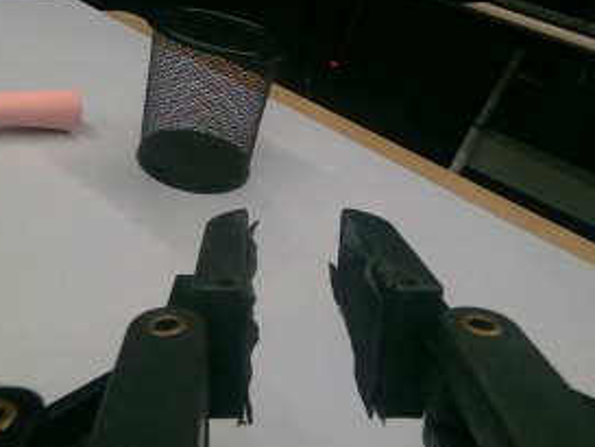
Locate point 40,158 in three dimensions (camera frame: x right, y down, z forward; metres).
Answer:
(-0.168, -0.043, 0.294)

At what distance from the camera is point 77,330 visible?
0.201 m

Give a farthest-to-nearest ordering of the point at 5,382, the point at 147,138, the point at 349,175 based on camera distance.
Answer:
the point at 349,175 > the point at 147,138 > the point at 5,382

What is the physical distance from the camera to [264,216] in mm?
315

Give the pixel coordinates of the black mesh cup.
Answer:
(210,94)

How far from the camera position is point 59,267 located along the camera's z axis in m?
0.226

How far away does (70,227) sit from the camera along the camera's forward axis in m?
0.251

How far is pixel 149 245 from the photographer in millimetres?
259

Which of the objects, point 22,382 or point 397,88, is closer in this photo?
point 22,382

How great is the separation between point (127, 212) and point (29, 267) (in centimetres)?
6.9

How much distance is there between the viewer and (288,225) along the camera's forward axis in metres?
0.315

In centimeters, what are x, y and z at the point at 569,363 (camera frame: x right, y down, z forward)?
(15.3, 7.9, 28.3)

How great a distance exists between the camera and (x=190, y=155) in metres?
0.302

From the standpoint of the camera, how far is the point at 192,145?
0.978ft

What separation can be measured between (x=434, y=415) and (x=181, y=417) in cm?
4.2

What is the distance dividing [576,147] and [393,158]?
51.02 inches

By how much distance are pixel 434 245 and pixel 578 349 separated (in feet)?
0.344

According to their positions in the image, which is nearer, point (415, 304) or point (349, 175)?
point (415, 304)
